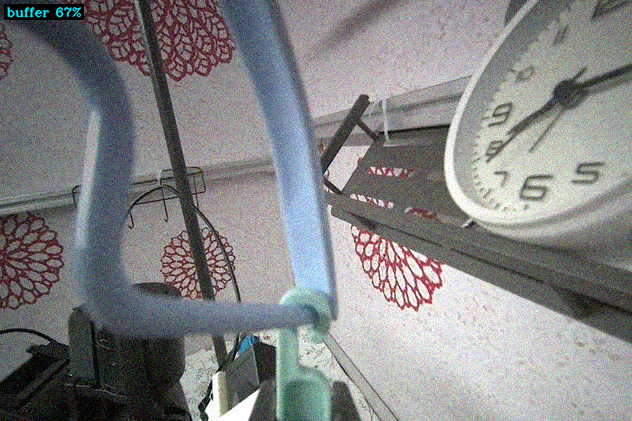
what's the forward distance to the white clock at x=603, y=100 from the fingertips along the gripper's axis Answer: approximately 4.2 cm
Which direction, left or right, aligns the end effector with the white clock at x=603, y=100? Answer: right
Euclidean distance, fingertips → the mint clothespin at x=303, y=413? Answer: approximately 2.0 cm
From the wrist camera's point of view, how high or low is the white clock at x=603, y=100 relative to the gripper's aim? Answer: up: 7.8 cm
